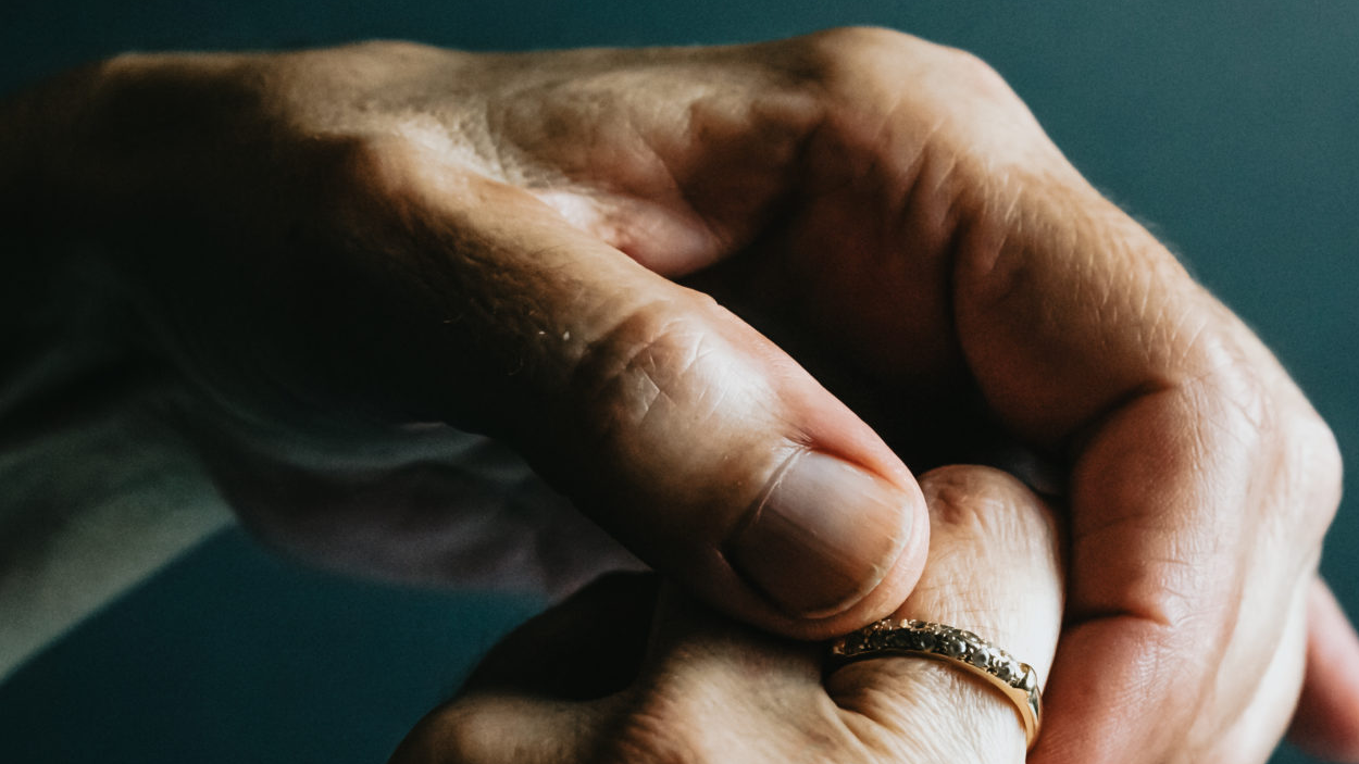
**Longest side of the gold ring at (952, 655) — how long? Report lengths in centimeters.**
Roughly 2 centimeters.

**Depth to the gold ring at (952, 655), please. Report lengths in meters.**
I'd say 0.19 meters.

